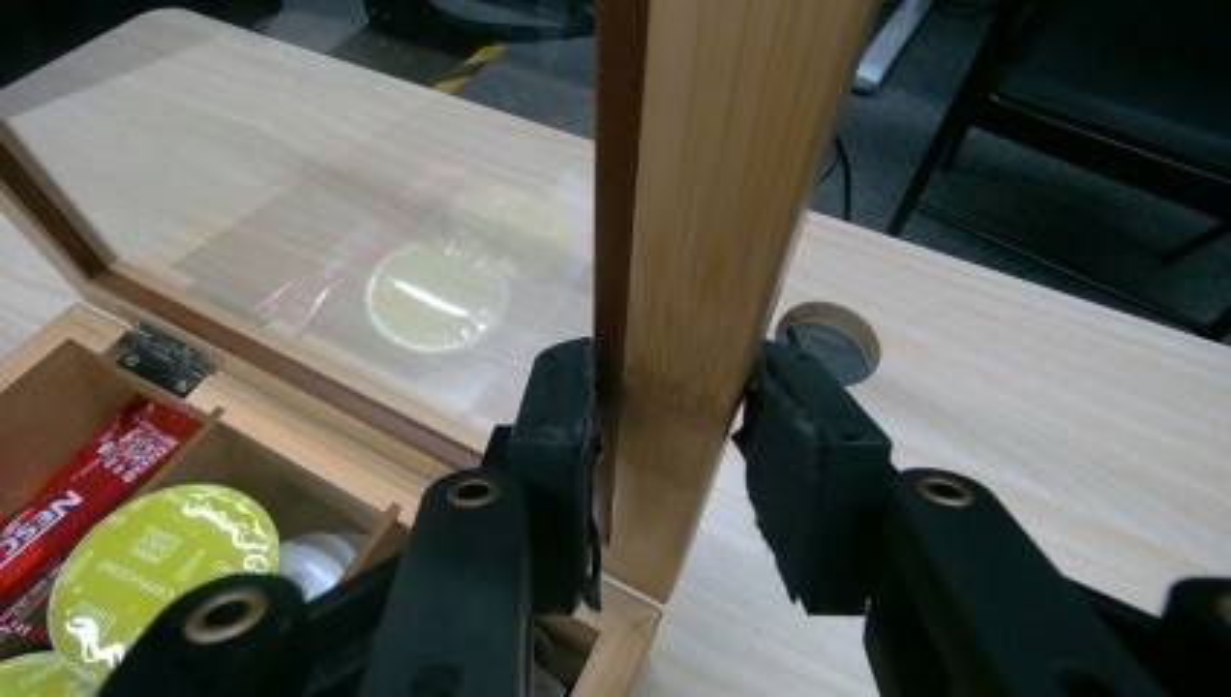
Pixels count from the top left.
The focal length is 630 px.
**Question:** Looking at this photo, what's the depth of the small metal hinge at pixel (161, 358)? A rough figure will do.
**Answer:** 21 centimetres.

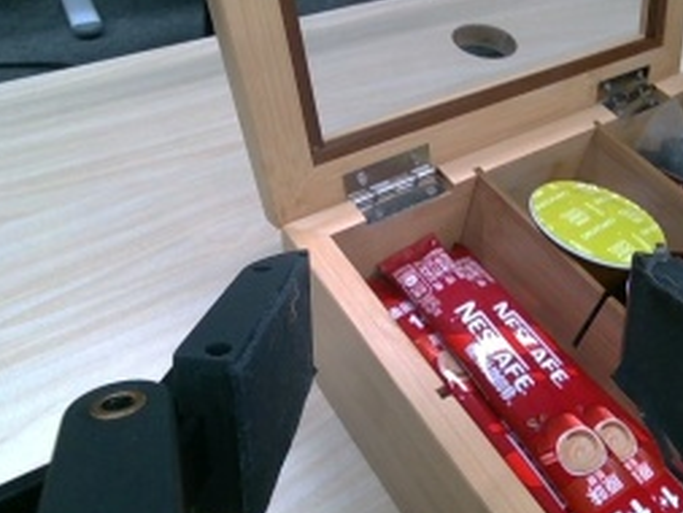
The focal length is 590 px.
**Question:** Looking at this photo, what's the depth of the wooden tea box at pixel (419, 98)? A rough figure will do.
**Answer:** 22 centimetres.

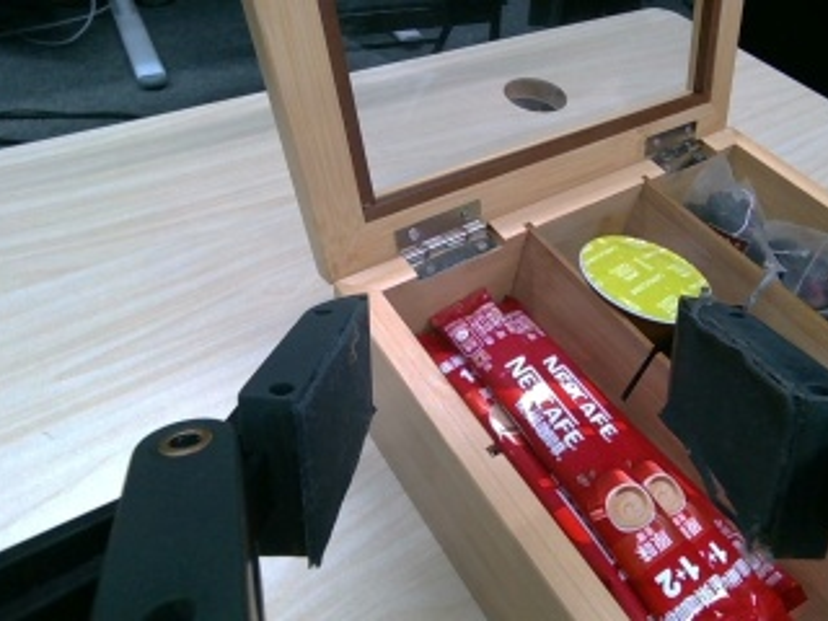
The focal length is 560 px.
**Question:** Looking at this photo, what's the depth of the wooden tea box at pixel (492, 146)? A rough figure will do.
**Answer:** 22 centimetres.

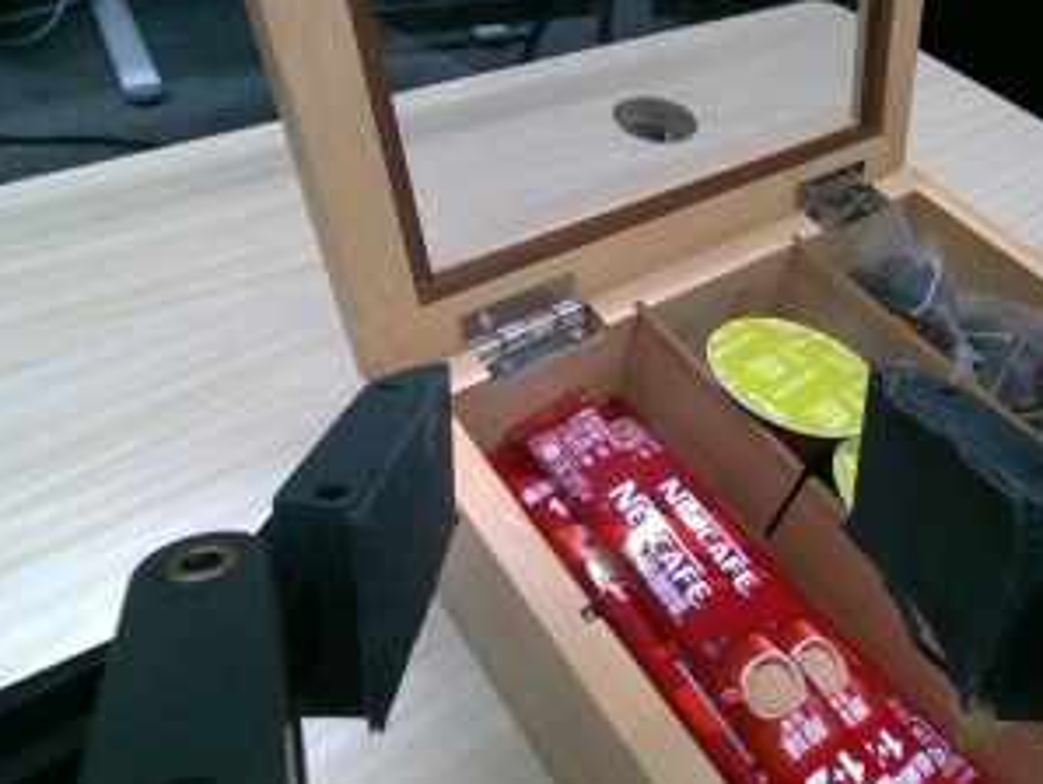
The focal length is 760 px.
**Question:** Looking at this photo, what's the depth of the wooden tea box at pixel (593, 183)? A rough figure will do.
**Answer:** 23 centimetres.

